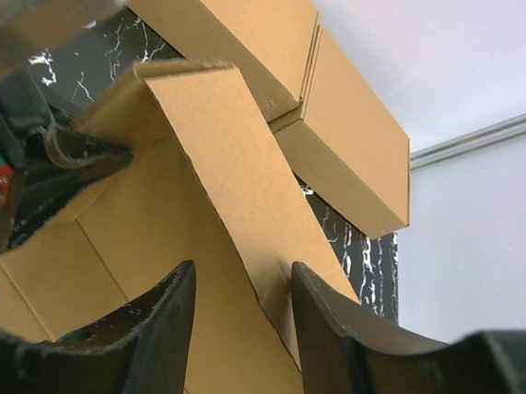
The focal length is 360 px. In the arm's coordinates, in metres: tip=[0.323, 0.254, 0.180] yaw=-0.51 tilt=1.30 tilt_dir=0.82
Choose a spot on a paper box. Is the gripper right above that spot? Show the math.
Paper box: at (263, 36)
Spot straight below the gripper: (242, 271)
Gap right in the picture ~ 0.116 m
Gap up in the picture ~ 0.291 m
Picture right, in the arm's axes = (cos(yaw), sin(yaw)) = (cos(-0.51), sin(-0.51)) = (0.873, -0.488)
Picture up, in the arm's axes = (-sin(yaw), cos(yaw)) = (0.488, 0.873)
Move = gap right * picture right + gap up * picture up = 0.116 * (0.873, -0.488) + 0.291 * (0.488, 0.873) = (0.243, 0.197) m
Goal = tip + move = (0.323, 0.254) + (0.243, 0.197) = (0.566, 0.451) m
Length of the move = sqrt(0.243**2 + 0.197**2) = 0.313 m
Lined up (within 0.02 m)? 0.313 >= 0.02, so no
